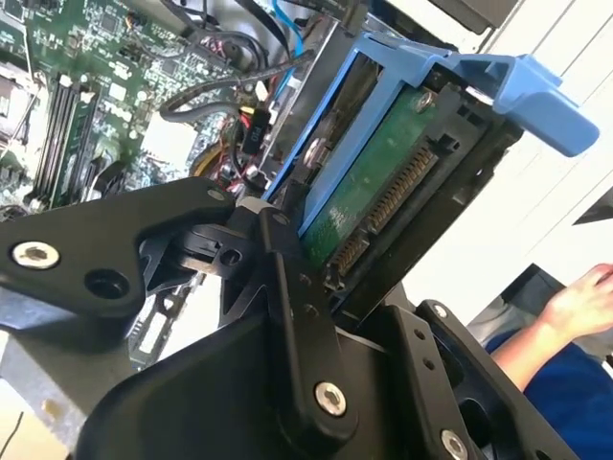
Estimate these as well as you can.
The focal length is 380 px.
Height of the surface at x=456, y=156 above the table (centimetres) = 29.5
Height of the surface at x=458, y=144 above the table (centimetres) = 29.4
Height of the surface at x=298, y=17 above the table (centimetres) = 8.2
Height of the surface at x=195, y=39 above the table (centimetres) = 0.0
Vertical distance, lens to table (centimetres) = 37.9
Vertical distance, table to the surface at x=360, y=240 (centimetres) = 29.2
